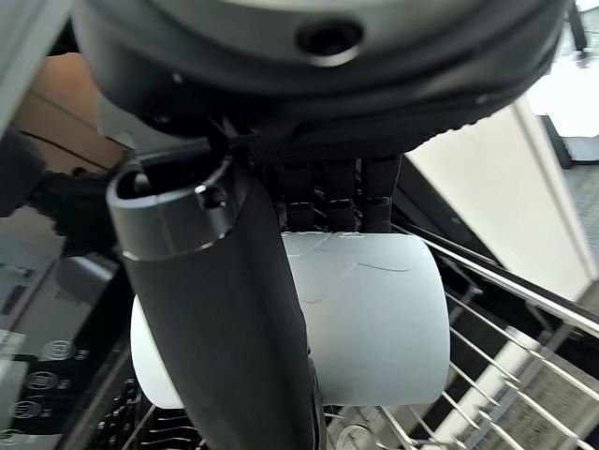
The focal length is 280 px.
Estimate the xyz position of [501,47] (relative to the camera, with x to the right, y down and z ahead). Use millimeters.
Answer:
(35, -32, 48)

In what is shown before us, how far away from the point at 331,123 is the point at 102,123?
0.168ft

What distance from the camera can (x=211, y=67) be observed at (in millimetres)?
49

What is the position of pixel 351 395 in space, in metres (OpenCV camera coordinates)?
(0.019, 0.058, 0.104)

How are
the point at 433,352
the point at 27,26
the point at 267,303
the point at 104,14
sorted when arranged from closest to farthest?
1. the point at 104,14
2. the point at 267,303
3. the point at 433,352
4. the point at 27,26

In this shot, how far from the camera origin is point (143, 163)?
6.2 centimetres

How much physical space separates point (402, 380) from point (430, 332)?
0.78 inches

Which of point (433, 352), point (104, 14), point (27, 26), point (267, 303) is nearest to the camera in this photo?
point (104, 14)

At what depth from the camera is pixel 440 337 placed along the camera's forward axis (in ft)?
0.333

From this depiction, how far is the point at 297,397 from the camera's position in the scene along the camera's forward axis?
8.3 cm

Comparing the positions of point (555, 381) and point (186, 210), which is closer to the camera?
point (186, 210)

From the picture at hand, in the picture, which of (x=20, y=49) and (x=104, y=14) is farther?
(x=20, y=49)

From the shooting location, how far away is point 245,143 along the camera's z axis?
2.65 inches

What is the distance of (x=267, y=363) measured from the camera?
0.242 ft

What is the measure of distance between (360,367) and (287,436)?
3.3 centimetres

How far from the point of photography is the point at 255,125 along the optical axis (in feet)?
0.201

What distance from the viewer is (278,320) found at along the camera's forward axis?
74mm

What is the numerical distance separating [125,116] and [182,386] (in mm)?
68

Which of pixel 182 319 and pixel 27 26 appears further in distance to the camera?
pixel 27 26

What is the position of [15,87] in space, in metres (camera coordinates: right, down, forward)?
(-0.173, -0.091, 0.171)

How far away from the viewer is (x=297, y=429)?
0.277 ft

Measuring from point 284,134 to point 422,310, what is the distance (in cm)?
7.8
